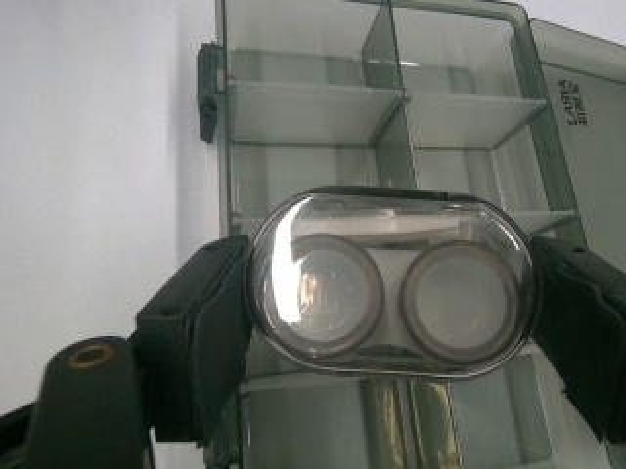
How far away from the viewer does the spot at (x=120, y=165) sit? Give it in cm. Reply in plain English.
The depth is 17 cm.
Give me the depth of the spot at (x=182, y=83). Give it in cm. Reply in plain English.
The depth is 19 cm.
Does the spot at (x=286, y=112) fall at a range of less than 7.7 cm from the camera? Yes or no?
no
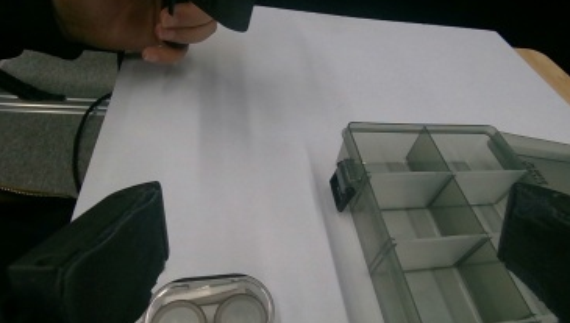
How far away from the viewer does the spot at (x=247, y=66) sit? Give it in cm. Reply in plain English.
The depth is 35 cm.
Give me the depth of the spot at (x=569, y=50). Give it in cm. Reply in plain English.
The depth is 114 cm.
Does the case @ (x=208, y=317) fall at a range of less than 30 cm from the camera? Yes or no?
yes
